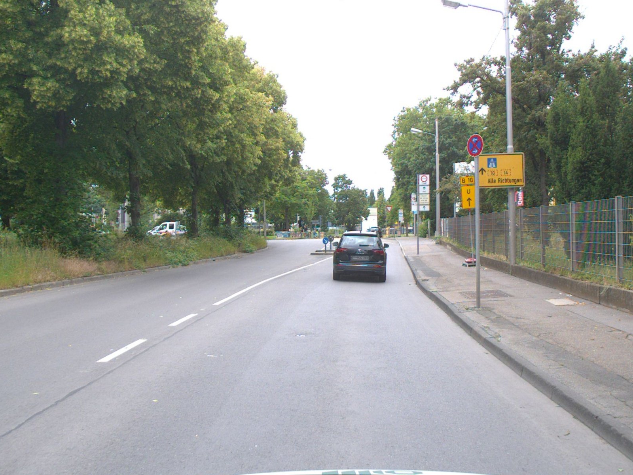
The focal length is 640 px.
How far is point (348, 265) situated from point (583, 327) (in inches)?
453

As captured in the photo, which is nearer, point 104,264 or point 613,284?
point 613,284

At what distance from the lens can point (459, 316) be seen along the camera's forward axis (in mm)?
11842

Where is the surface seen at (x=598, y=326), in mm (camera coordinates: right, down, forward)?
(4242, 1277, 9487)

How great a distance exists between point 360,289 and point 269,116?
22449mm

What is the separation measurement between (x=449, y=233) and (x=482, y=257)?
15367 millimetres

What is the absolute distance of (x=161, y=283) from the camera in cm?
1883

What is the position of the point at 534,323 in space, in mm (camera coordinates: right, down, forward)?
(3459, 1303, 10032)

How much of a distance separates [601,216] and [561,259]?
1394 mm

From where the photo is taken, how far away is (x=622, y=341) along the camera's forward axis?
7.93m

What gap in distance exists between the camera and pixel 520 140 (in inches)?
890

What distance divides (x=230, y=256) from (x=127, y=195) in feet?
21.4

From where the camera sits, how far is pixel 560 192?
15646 millimetres

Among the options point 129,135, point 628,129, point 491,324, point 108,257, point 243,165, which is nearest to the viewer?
point 491,324

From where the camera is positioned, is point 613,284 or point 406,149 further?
point 406,149

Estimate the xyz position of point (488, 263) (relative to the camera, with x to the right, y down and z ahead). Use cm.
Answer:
(664, 97, 2455)

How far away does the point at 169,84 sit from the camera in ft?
67.6

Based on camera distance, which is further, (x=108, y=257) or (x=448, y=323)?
(x=108, y=257)

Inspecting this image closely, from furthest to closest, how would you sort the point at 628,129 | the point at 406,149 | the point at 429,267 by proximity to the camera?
1. the point at 406,149
2. the point at 429,267
3. the point at 628,129

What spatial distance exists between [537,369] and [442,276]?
14.9 m

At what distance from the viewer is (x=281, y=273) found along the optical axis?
23997 millimetres

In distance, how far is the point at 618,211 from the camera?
11.6 meters

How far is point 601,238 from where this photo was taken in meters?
14.3
